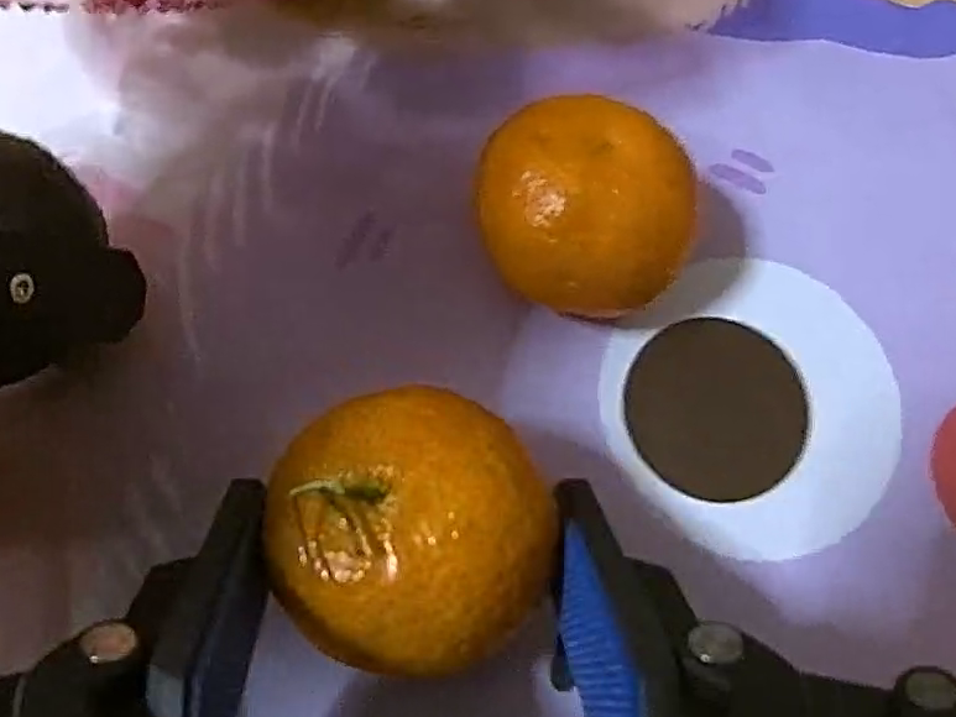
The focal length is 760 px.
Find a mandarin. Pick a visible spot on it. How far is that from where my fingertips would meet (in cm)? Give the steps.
Where the fingertips would meet: at (416, 508), depth ≈ 12.9 cm
Mandarin: at (580, 183), depth ≈ 13.1 cm
Forward = object depth - fingertip depth = 13.1 - 12.9 = 0.2 cm
Right of the fingertips ≈ 2.9 cm
Down from the fingertips ≈ -5.7 cm
Total distance = √(forward² + right² + down²) = √(0.2² + 2.9² + (-5.7)²) = 6.4 cm
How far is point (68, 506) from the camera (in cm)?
14.6
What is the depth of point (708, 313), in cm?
15.2
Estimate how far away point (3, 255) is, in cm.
12.4
